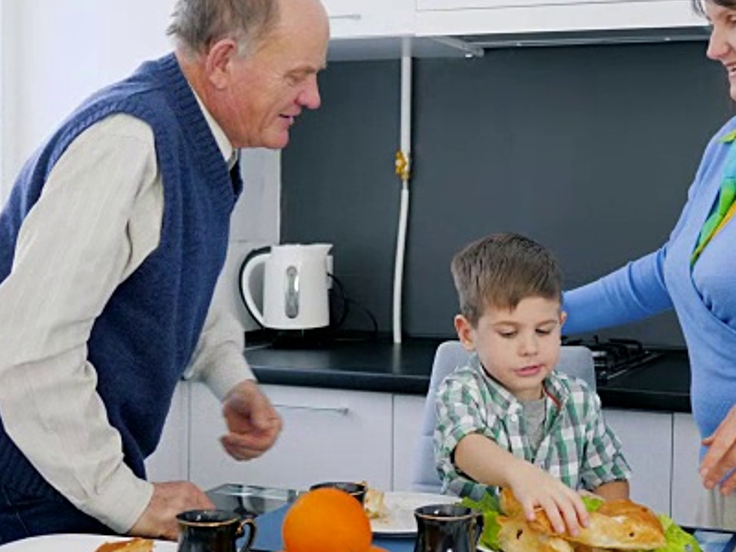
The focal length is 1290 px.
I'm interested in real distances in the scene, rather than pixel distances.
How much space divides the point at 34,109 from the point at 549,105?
50.1 inches

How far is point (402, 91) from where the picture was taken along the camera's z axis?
3.31 metres

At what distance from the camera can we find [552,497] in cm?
146

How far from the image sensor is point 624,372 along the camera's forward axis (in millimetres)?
2691

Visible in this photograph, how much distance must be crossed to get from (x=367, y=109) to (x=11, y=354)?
200 cm

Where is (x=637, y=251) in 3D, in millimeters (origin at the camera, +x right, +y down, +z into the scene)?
(651, -60, 3090)

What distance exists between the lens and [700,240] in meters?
1.85

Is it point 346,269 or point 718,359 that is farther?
point 346,269

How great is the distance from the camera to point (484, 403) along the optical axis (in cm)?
184

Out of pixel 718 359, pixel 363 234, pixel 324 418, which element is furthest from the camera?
pixel 363 234

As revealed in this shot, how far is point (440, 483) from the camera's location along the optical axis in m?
2.12

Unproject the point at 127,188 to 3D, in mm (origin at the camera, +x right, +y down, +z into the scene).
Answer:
(-281, -103, 1540)

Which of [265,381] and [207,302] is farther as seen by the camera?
[265,381]

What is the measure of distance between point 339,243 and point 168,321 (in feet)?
5.89

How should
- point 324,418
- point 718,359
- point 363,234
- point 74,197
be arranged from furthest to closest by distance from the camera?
1. point 363,234
2. point 324,418
3. point 718,359
4. point 74,197

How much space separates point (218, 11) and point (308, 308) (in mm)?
1585

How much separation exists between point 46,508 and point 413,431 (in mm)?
1156

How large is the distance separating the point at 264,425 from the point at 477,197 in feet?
5.00

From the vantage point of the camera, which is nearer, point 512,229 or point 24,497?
point 24,497

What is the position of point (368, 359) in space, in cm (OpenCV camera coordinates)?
(0, 19, 294)

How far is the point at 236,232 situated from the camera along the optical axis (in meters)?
3.32

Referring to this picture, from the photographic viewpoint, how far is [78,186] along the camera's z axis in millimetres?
1522

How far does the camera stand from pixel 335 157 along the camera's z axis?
341cm
